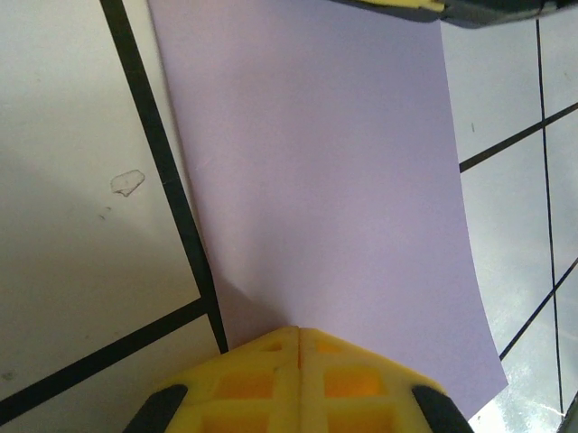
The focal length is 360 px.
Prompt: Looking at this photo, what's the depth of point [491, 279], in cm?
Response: 16.2 cm

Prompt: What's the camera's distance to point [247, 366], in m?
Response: 0.072 m

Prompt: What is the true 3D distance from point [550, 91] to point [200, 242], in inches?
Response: 8.1 in

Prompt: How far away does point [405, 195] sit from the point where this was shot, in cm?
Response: 11.9 cm

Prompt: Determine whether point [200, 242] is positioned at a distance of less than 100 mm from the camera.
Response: yes

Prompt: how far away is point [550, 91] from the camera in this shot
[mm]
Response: 187 mm

